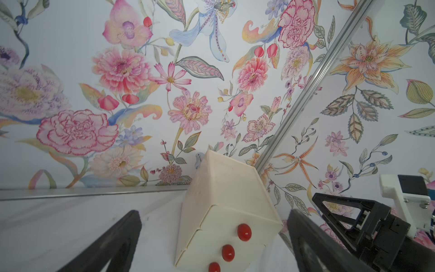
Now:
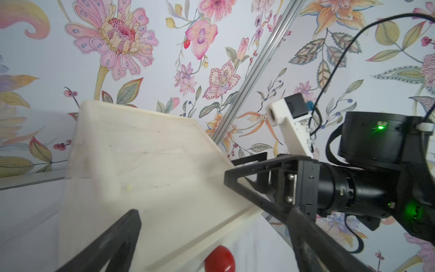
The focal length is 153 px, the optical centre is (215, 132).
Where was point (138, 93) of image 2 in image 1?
[197, 140]
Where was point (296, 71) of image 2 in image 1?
[327, 121]
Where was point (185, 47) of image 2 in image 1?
[229, 110]
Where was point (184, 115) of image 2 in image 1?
[227, 154]
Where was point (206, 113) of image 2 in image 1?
[244, 152]
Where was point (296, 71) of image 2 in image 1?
[328, 121]
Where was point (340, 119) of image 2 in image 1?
[375, 171]
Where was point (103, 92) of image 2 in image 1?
[178, 141]
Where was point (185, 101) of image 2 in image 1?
[228, 144]
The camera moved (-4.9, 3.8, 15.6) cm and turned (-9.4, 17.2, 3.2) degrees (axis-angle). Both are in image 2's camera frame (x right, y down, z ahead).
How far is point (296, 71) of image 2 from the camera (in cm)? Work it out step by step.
In image 1: (327, 121)
Lens distortion: small
With the camera's turn undone = (327, 121) rotated by (9.4, -17.2, -3.2) degrees = (268, 94)
Shift in x = 268 - 296 = -28 px
Pixels from centre = 268 - 215 = 53 px
Depth = (focal length · move right - pixels from centre · move ahead) / shift = (153 · (-4.9) - 53 · 15.6) / (-28) = (-749.7 - 826.8) / (-28) = -1576.5 / (-28) = 56.3 cm
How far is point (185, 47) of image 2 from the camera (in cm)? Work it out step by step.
In image 1: (229, 110)
Lens distortion: small, but non-square pixels can throw off triangulation
Estimated depth ≈ 40.2 cm
